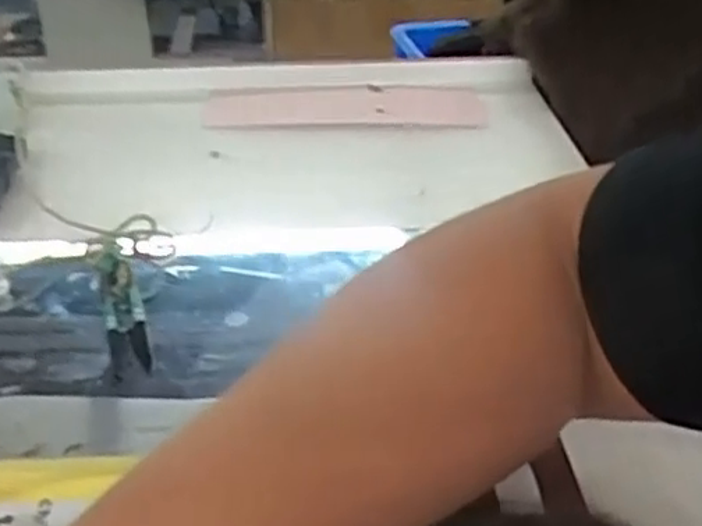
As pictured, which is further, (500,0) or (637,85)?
(500,0)

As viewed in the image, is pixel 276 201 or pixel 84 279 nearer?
pixel 84 279

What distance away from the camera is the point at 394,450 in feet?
0.952

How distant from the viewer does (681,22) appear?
712 millimetres

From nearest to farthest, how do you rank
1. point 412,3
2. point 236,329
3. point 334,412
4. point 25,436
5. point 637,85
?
point 334,412 < point 25,436 < point 236,329 < point 637,85 < point 412,3

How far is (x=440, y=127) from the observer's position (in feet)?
2.388

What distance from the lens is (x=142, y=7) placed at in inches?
107.10

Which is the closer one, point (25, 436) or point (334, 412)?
point (334, 412)

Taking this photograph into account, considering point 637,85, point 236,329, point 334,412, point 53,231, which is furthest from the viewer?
point 637,85

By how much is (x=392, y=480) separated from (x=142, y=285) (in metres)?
0.264

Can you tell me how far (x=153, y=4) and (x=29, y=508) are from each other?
8.444 ft

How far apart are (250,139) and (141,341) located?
259 millimetres

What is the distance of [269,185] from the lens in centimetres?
65.2

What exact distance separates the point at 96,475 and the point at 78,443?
0.076 feet

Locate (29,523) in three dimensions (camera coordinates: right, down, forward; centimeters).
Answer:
(-13.9, 11.3, 36.0)

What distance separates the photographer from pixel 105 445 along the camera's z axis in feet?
1.304

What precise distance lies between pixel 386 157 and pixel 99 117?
265 millimetres

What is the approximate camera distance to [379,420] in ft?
0.960

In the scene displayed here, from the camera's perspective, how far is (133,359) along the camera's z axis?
17.66 inches

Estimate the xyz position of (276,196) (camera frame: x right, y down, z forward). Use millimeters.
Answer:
(-58, -51, 650)

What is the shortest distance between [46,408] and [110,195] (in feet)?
0.895

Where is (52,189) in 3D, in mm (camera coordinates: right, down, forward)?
(-227, -56, 631)

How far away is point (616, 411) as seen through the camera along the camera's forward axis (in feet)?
1.198
